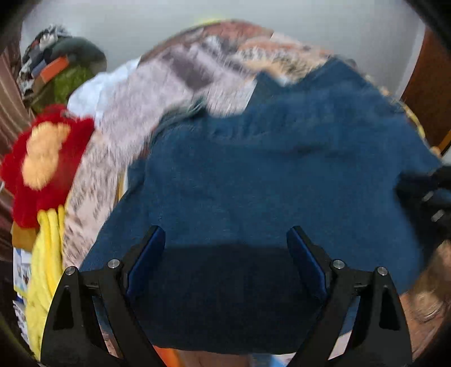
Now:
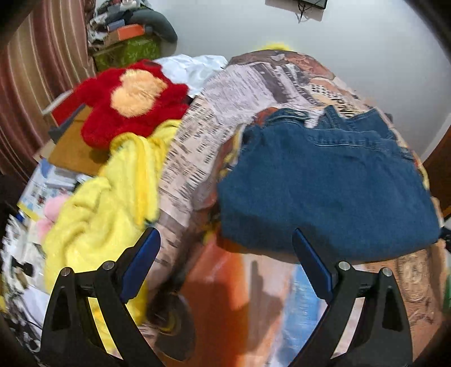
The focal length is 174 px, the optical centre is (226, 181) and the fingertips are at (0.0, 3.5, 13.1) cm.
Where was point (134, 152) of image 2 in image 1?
[43, 239]
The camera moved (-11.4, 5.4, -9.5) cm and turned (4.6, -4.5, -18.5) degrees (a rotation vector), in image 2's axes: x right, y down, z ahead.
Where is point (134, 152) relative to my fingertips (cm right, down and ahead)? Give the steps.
Same point in image 1: (43, 239)
Lens distortion: too large to triangulate
Estimated depth ≈ 23.2 cm
Right of the camera ≈ -13.8 cm
Down from the camera ≈ -4.5 cm
From the fingertips = (right, down, depth) − fingertips = (-13.8, -4.5, 23.2) − (0.0, 3.5, 13.1) = (-13.8, -8.0, 10.1) cm
Between the fingers? no
